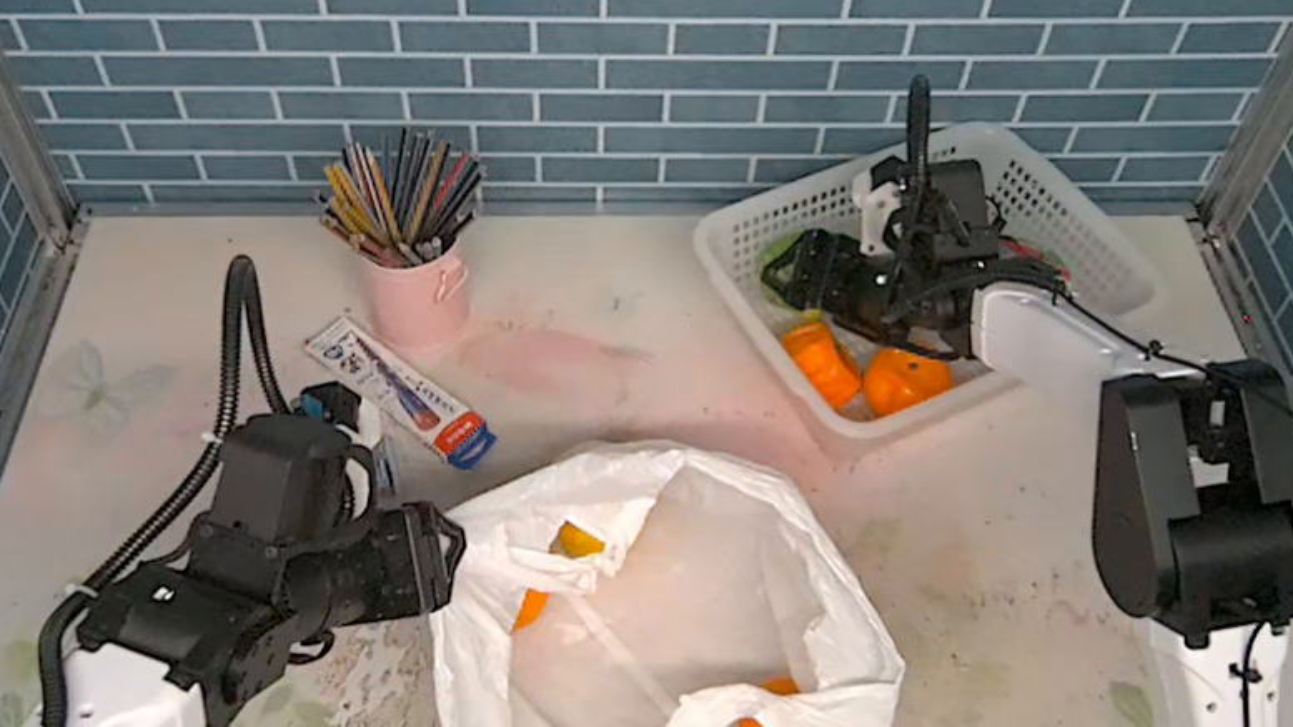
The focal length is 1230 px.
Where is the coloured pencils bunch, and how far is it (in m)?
(408, 197), 1.072 m
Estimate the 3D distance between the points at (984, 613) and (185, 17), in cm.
85.0
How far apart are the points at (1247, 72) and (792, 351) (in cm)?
53.6
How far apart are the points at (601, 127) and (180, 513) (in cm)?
66.8
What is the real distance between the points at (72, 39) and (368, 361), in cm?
40.1
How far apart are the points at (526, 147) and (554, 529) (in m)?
0.484
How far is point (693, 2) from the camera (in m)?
1.079
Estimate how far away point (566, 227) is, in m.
1.230
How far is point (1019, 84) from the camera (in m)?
1.148
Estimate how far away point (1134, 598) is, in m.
0.637
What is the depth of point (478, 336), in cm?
114.5
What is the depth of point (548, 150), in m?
1.211
